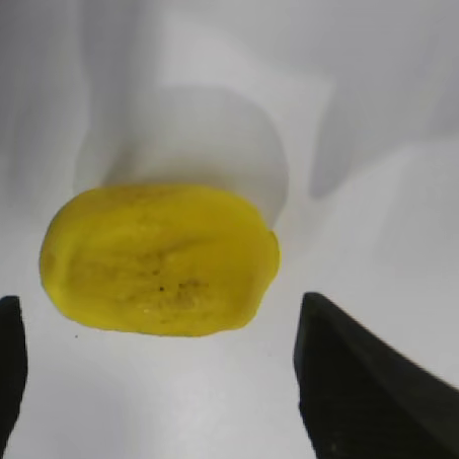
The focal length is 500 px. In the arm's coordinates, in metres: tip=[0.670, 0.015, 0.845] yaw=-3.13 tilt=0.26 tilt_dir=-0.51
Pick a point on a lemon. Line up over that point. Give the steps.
Lemon: at (160, 257)
Going straight down, the gripper lands at: (163, 316)
Error right in the picture ≈ -0.002 m
Error up in the picture ≈ 0.015 m
Picture right, in the arm's axes = (cos(yaw), sin(yaw)) = (cos(-3.13), sin(-3.13)) = (-1.000, -0.012)
Picture up, in the arm's axes = (-sin(yaw), cos(yaw)) = (0.012, -1.000)
Move = error right × picture right + error up × picture up = -0.002 × (-1.000, -0.012) + 0.015 × (0.012, -1.000) = (0.002, -0.015) m
Goal = tip + move = (0.670, 0.015) + (0.002, -0.015) = (0.672, 0.000) m
Length of the move = √(0.002² + (-0.015)²) = 0.015 m
Lined up before moving (within 0.02 m)? 0.015 < 0.02, so yes
